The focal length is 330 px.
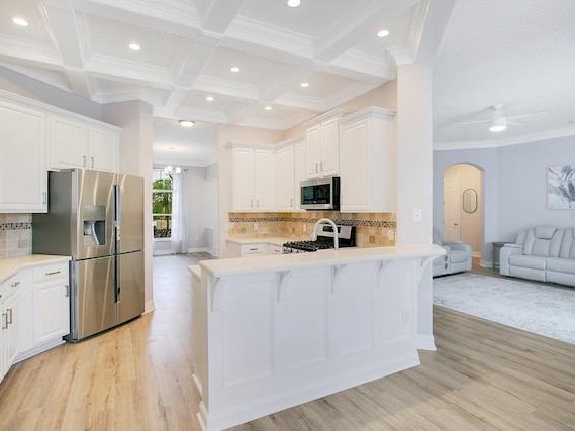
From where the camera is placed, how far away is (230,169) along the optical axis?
5301 mm

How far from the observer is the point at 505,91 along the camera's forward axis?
4.49 m

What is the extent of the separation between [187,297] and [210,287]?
3473 millimetres

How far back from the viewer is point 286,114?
530cm

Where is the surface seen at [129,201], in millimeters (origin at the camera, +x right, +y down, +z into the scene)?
(-1922, -173, 3997)

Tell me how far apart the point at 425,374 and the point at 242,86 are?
146 inches

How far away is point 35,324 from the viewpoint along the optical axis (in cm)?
302

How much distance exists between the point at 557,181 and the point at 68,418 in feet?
27.7

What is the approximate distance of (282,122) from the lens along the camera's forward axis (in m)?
5.67

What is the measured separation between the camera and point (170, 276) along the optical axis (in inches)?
269

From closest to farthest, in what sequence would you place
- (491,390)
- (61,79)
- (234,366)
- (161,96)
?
(234,366) → (491,390) → (61,79) → (161,96)

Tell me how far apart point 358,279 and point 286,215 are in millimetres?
3320

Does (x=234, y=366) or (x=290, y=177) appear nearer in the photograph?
(x=234, y=366)

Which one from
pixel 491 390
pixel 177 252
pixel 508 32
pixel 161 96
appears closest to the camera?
pixel 491 390

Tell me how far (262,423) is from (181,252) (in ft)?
27.9

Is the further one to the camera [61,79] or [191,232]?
[191,232]

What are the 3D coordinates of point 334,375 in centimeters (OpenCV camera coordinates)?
(36, 121, 248)

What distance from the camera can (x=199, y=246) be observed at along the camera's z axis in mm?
10470

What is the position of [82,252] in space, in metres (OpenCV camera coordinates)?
(-2.16, 0.39, 3.44)

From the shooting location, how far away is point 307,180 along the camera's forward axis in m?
4.53

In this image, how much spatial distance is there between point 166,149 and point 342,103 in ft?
18.0

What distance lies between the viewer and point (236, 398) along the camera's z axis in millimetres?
2121

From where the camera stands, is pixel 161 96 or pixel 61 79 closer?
pixel 61 79
